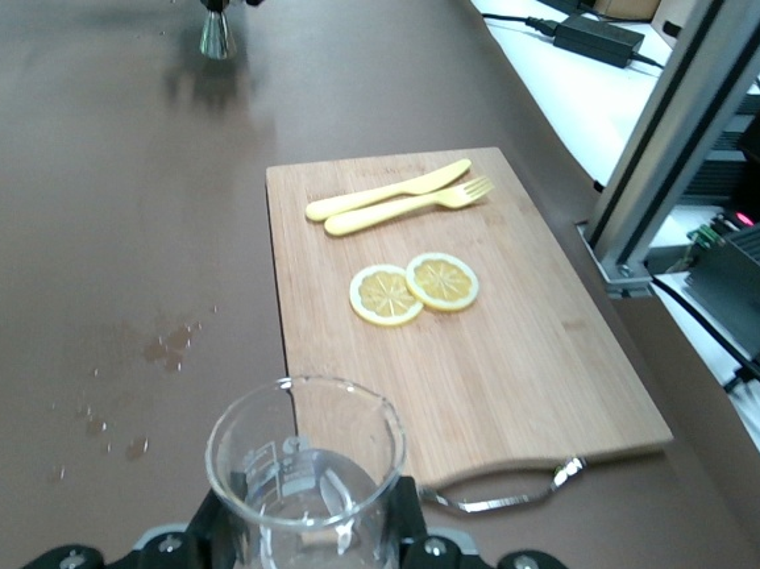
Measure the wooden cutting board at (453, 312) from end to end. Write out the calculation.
Actual size ≈ 23.6 cm
Endpoints: (283, 335), (587, 294)
Size in pixels = √((587 − 283)² + (335 − 294)²) = 307 px
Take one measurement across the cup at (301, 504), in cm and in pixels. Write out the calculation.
Actual size ≈ 4.1 cm
Endpoints: (225, 504), (386, 504)
Size in pixels = 386 − 225 = 161 px
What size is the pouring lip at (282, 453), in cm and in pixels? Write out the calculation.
Actual size ≈ 5.4 cm
Endpoints: (206, 453), (406, 453)
Size in pixels = 406 − 206 = 200 px
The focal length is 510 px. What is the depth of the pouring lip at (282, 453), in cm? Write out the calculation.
Distance = focal length × actual size ÷ size in pixels = 510 × 5.4 ÷ 200 = 13.8 cm
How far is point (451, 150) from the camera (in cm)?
51.3
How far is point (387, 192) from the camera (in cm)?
45.9
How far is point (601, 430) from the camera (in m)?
0.325
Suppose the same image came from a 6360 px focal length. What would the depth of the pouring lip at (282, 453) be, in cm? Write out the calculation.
Distance = focal length × actual size ÷ size in pixels = 6360 × 5.4 ÷ 200 = 171.7 cm
